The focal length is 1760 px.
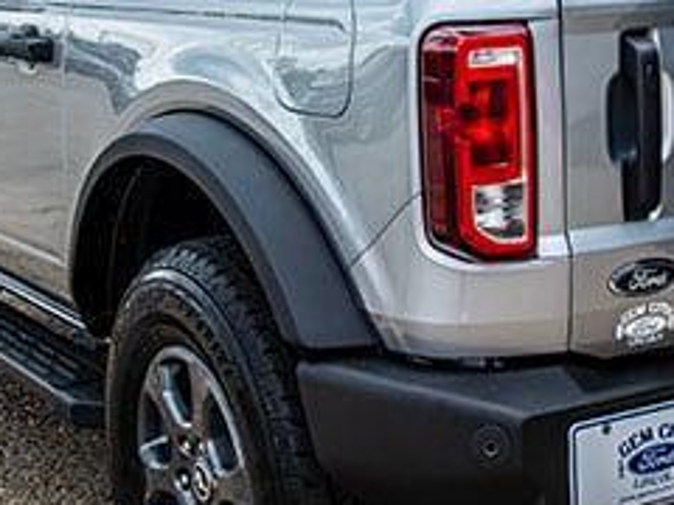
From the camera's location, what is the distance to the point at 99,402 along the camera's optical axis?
387 centimetres

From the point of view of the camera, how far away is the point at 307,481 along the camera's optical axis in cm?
301

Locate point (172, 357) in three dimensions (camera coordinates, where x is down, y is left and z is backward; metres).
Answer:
(0.20, 0.31, -3.37)

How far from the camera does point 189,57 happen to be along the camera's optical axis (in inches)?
132

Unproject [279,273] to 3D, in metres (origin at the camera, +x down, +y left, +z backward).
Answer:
(0.03, 0.10, -2.98)

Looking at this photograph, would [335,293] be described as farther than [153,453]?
No

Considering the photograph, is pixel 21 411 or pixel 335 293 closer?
pixel 335 293

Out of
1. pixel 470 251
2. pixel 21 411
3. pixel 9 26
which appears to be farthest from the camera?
pixel 21 411

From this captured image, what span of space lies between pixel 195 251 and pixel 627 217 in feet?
2.87

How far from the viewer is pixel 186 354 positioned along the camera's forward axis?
10.8ft

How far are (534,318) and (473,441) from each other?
0.22m

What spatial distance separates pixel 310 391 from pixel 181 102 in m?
0.71

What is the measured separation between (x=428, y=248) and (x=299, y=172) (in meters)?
0.36

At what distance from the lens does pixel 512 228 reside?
2.76m

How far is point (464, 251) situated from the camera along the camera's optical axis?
2.77 meters

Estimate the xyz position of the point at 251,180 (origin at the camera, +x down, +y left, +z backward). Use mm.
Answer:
(-126, 149, -3094)

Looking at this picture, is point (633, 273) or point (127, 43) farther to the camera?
point (127, 43)

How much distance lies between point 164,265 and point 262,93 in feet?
1.36

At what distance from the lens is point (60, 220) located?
4074 millimetres

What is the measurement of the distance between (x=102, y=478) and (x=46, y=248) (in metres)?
0.76

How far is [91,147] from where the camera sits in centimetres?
380

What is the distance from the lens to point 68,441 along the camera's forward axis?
501cm

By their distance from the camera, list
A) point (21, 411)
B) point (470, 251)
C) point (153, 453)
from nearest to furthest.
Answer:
point (470, 251) → point (153, 453) → point (21, 411)
